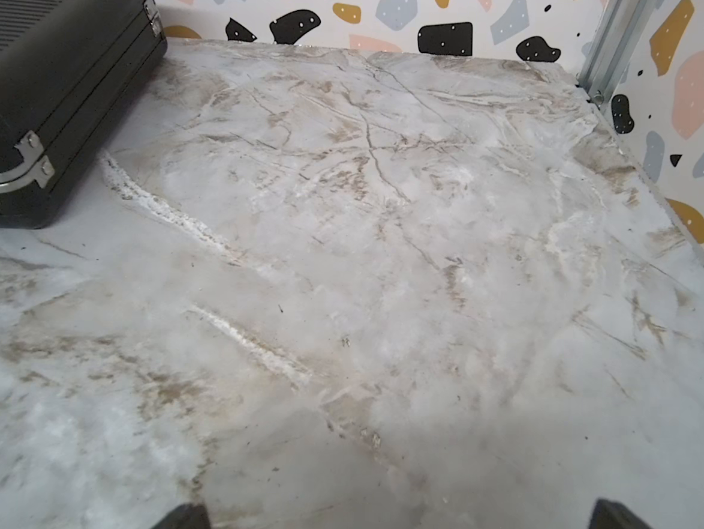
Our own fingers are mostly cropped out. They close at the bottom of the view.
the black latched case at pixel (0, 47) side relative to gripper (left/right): Left.
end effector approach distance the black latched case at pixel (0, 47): 6.2 in.
